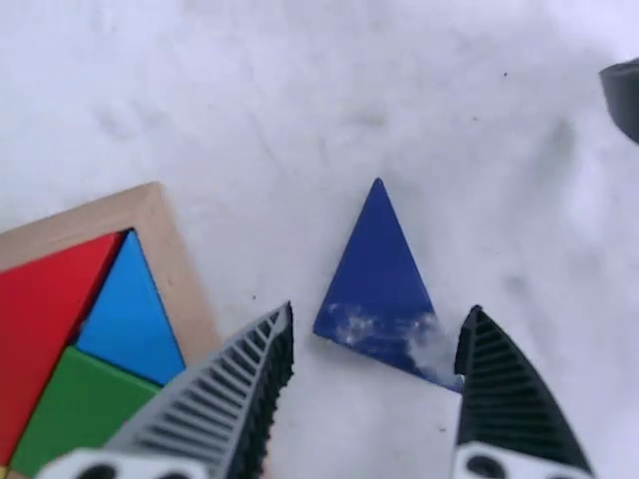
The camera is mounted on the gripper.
[request] Need to know if pixel (349, 44) is further from the camera than pixel (188, 436).
A) No B) Yes
[reply] B) Yes
[request] What's the straight distance from the dark blue triangle near (377, 279) over to pixel (346, 291)?
[reply] 0.9 centimeters
[request] Pixel (55, 65) from pixel (188, 436), distance?
A) 6.9 centimeters B) 17.8 centimeters C) 11.1 centimeters
[reply] C) 11.1 centimeters
[request] So how far is pixel (569, 352) from pixel (446, 434)?
A) 4.4 centimeters B) 2.4 centimeters
[reply] A) 4.4 centimeters
